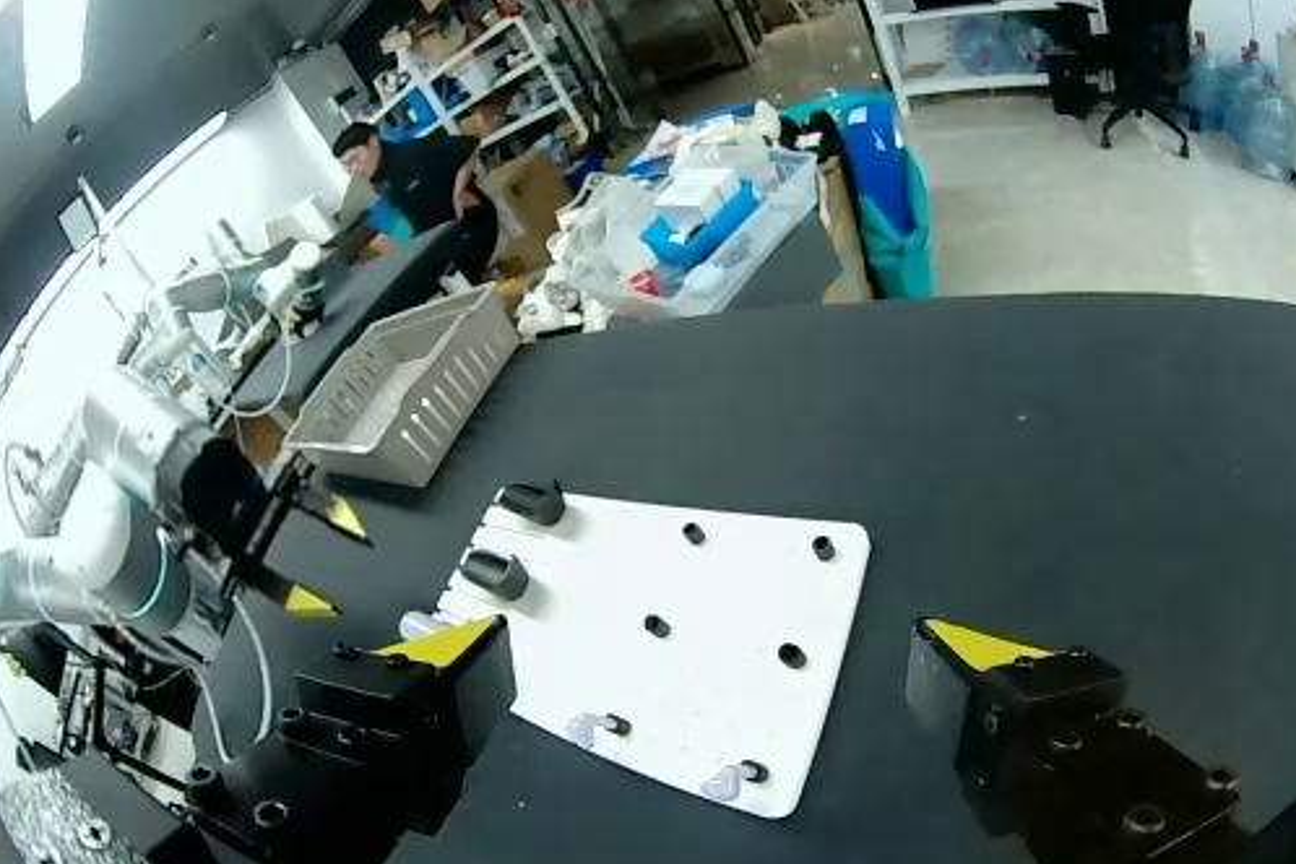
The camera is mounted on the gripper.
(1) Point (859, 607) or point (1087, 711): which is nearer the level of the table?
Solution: point (859, 607)
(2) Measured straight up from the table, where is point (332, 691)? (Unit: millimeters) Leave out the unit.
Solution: 223
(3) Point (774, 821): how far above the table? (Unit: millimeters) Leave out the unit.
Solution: 0
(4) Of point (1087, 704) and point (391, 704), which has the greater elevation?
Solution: point (391, 704)
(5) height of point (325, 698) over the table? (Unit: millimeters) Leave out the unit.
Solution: 222
